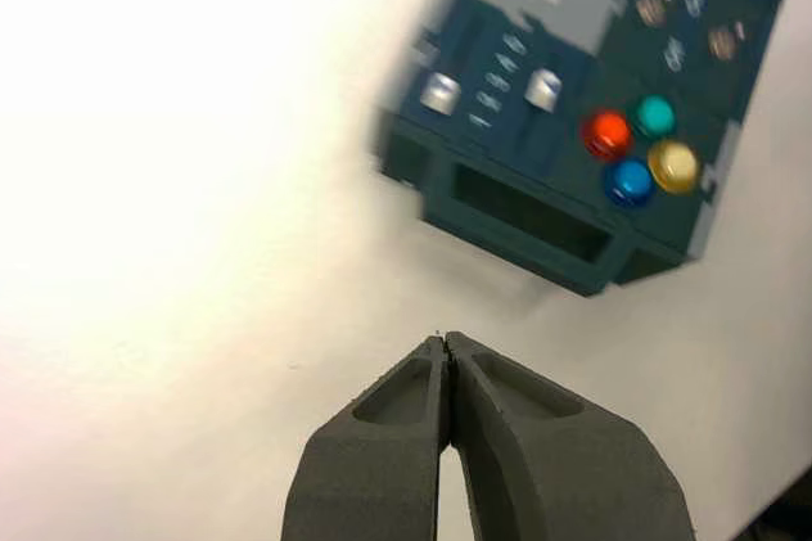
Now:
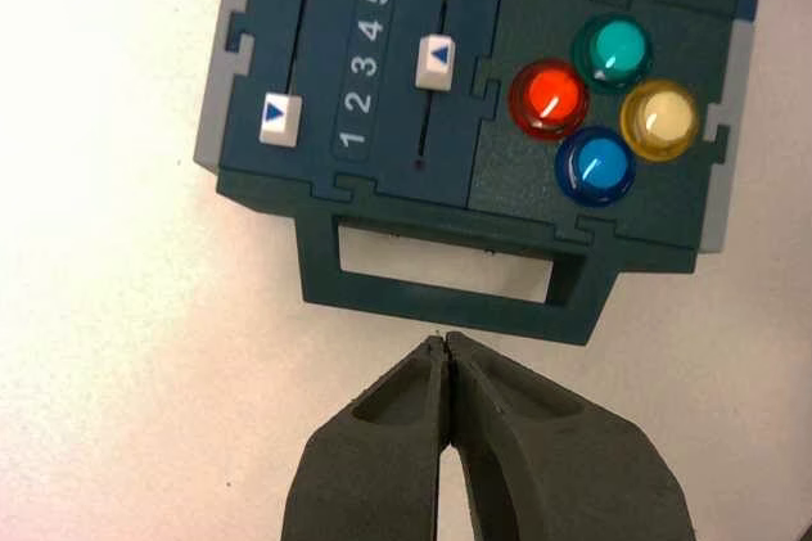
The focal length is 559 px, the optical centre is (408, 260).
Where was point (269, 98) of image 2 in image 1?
[441, 78]
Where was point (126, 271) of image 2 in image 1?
[269, 189]
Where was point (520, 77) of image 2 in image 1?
[593, 115]
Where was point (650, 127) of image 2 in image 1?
[668, 168]
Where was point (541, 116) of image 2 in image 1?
[601, 142]
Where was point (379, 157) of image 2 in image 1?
[493, 136]
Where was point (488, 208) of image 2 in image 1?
[556, 188]
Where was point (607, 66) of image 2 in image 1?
[647, 124]
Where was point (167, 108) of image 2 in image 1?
[333, 91]
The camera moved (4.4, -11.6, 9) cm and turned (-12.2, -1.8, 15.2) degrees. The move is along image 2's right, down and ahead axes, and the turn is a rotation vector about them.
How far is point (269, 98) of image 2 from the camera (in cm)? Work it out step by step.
Same point in image 1: (441, 78)
Lens distortion: small
With the camera's turn undone = (441, 78) rotated by (12.2, 1.8, -15.2) degrees = (392, -70)
Parallax in y = -70 − 98 = -168 px
Pixels from centre = -70 − 260 = -330 px
Depth = (focal length × move down − pixels from centre × move ahead) / parallax = (559 × (-11.6) − (-330) × 9) / (-168) = (-6484.4 − (-2970)) / (-168) = -3514.4 / (-168) = 20.9 cm
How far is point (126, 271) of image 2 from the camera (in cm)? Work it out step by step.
Same point in image 1: (269, 189)
Lens distortion: small
With the camera's turn undone = (269, 189) rotated by (12.2, 1.8, -15.2) degrees = (251, 104)
Parallax in y = 104 − 271 = -167 px
Pixels from centre = 104 − 260 = -156 px
Depth = (focal length × move down − pixels from centre × move ahead) / parallax = (559 × (-11.6) − (-156) × 9) / (-167) = (-6484.4 − (-1404)) / (-167) = -5080.4 / (-167) = 30.4 cm
